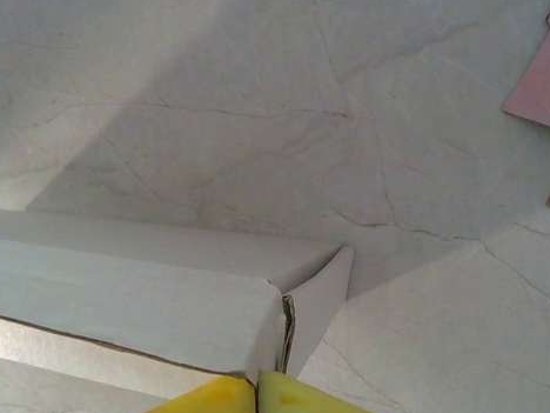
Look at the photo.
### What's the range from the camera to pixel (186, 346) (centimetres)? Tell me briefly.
Somewhere near 10.1 centimetres.

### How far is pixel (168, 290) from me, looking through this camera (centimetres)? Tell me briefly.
Roughly 12.4 centimetres from the viewpoint.

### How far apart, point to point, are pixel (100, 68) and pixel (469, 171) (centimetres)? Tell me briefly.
Around 20.4 centimetres.

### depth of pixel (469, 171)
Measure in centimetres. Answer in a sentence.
That's 21.0 centimetres.

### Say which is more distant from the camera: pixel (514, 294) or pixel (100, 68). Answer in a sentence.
The more distant is pixel (100, 68).

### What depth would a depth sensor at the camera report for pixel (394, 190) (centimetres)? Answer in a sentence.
That's 21.8 centimetres.

